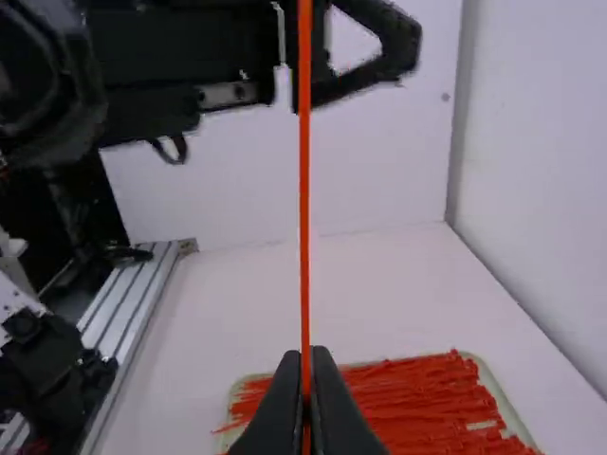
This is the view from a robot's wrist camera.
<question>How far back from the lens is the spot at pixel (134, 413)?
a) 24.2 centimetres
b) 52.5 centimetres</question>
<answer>b)</answer>
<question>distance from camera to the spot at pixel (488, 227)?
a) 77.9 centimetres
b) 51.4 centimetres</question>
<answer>a)</answer>
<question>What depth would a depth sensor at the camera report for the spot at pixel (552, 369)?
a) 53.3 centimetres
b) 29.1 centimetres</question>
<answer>a)</answer>
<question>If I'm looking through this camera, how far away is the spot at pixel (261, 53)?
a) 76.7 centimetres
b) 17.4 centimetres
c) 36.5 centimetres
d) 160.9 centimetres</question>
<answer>b)</answer>
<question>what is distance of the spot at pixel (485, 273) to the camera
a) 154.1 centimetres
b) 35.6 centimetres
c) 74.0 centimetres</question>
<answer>c)</answer>
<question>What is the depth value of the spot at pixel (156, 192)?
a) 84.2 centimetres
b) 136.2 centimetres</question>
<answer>a)</answer>
